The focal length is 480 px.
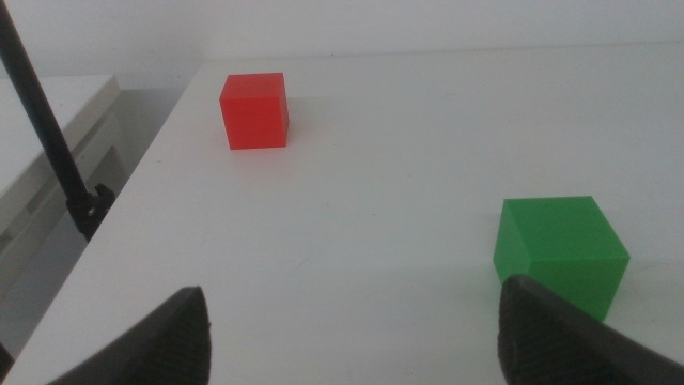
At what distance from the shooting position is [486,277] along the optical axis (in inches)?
11.79

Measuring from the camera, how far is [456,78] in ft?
1.786

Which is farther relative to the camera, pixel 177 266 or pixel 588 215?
pixel 177 266

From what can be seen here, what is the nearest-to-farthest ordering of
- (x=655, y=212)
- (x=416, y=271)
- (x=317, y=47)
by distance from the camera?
(x=416, y=271)
(x=655, y=212)
(x=317, y=47)

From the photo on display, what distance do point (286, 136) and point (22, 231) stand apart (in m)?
0.238

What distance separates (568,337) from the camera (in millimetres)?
86

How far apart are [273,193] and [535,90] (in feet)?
0.987

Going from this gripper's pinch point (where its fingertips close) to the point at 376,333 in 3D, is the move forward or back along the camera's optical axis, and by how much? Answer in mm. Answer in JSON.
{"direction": "forward", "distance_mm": 153}

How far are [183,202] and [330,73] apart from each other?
273 mm

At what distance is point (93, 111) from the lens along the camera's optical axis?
0.525 metres

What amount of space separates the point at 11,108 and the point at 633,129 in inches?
24.35

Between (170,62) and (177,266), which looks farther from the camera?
(170,62)

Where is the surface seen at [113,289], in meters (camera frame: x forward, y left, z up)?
(0.310, 0.149, -0.060)

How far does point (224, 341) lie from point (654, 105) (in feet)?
1.435

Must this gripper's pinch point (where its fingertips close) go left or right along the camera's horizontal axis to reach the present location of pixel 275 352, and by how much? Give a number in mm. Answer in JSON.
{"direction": "left", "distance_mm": 43}

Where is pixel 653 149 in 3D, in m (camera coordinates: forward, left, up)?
(0.398, -0.251, 0.038)

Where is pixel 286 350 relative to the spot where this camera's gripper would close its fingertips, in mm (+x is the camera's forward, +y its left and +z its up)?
(147, 37, -57)

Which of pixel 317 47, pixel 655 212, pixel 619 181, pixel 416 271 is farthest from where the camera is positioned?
pixel 317 47

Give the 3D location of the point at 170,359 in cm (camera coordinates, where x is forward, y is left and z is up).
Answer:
(9.4, 3.4, -3.2)

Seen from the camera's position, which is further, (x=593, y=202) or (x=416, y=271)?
(x=416, y=271)

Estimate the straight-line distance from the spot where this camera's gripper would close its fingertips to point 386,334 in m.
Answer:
0.161

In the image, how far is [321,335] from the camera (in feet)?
0.895

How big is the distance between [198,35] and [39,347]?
0.424 m

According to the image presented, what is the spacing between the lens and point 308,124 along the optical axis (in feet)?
1.564

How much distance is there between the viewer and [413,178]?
0.390 m

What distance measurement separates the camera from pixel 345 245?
0.332 meters

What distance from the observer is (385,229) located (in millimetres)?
343
